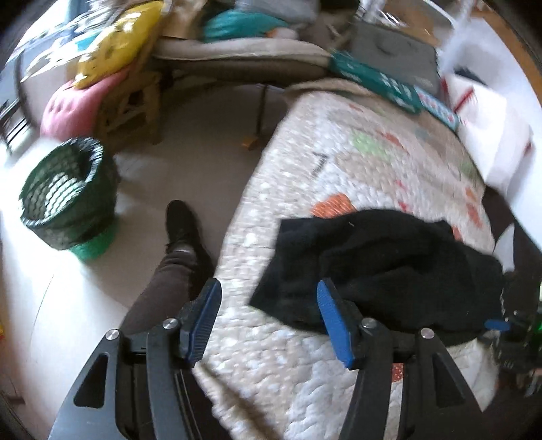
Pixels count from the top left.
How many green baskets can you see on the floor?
One
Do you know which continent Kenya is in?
Africa
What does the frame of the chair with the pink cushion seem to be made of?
Wood
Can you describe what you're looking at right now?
I see a black garment lying on a pale, patterned bed cover, with my gripper jaws in front, someone's dark-clothed leg beside the bed, and a green basket and seating further back.
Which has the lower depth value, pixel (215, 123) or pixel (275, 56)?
Pixel (275, 56)
